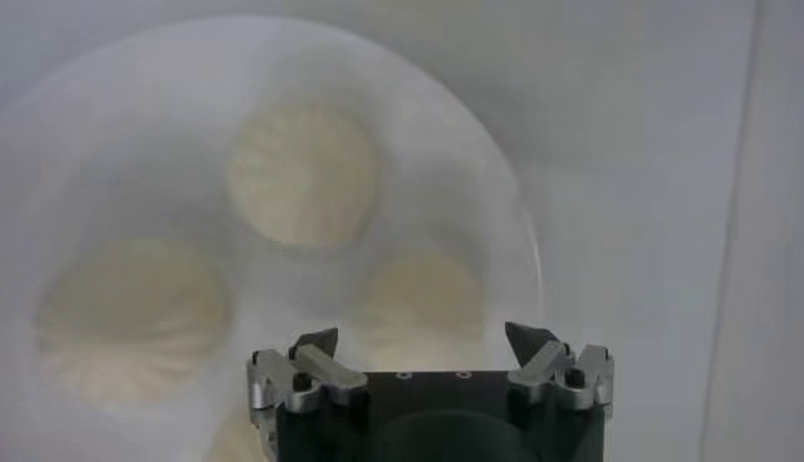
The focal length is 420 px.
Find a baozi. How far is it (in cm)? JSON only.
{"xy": [421, 294], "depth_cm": 26.2}
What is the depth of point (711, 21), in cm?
33.3
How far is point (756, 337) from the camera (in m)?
0.335
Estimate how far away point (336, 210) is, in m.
0.245
